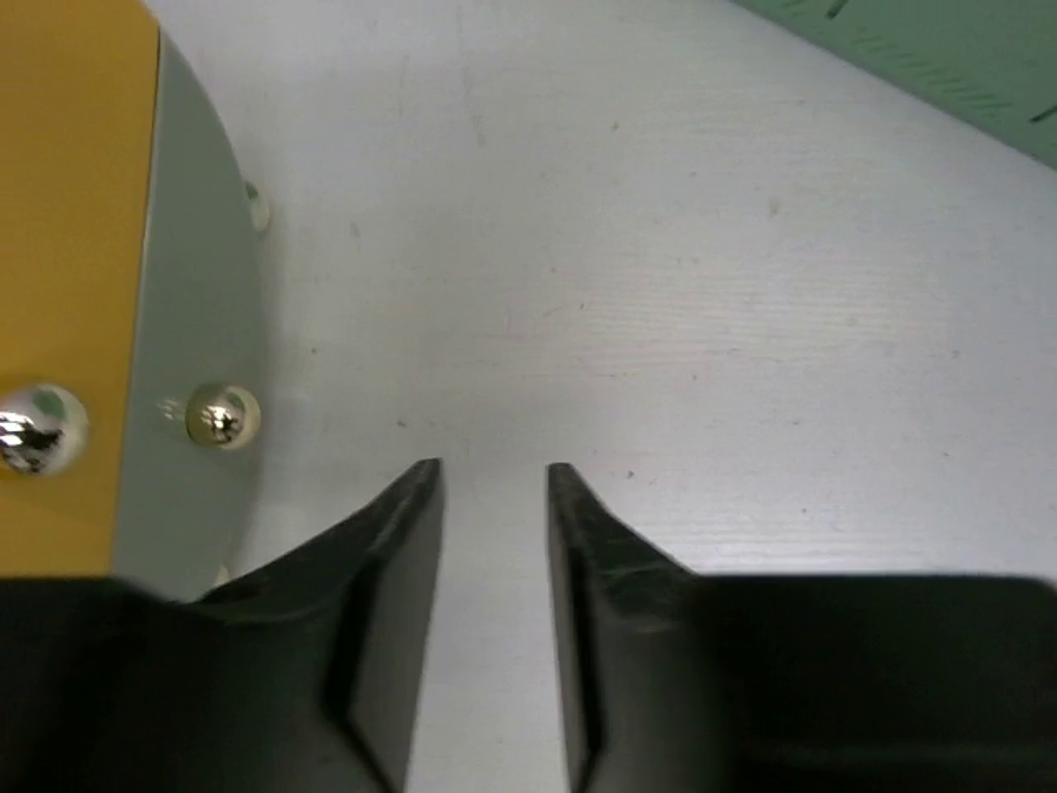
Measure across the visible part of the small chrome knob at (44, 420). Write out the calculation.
Physical span ≈ 2.2 cm
Endpoints: (44, 384), (44, 474)
Span in the image = 474 - 384 = 90 px
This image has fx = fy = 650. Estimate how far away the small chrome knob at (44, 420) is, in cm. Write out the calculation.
Distance = focal length · physical span / span in the image = 650 · 2.2 / 90 = 15.9 cm
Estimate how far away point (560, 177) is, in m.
0.257
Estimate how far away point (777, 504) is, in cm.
25.3
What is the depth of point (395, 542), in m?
0.095
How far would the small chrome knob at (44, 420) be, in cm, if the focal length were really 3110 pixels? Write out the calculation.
Distance = focal length · physical span / span in the image = 3110 · 2.2 / 90 = 76.0 cm
